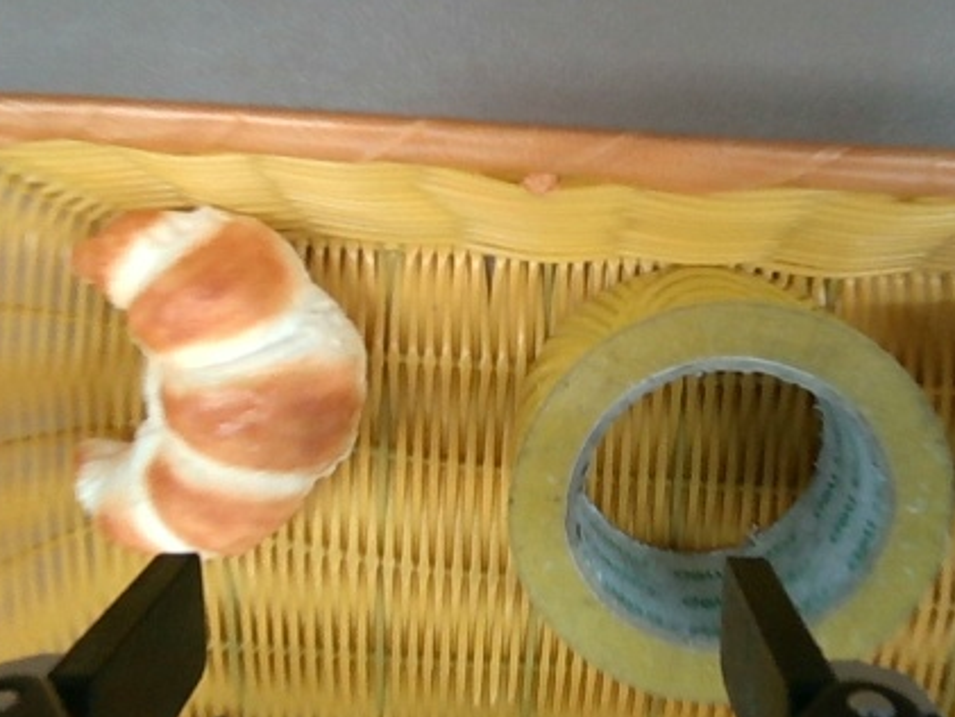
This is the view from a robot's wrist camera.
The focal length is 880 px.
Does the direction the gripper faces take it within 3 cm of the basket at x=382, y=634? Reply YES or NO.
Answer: NO.
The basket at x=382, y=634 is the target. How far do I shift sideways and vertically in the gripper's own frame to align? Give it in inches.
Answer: Left 1.3 in and down 2.5 in.
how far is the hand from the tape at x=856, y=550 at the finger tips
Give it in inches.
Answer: Around 4.8 in.
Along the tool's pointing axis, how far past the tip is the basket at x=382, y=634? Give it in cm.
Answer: Around 11.3 cm.
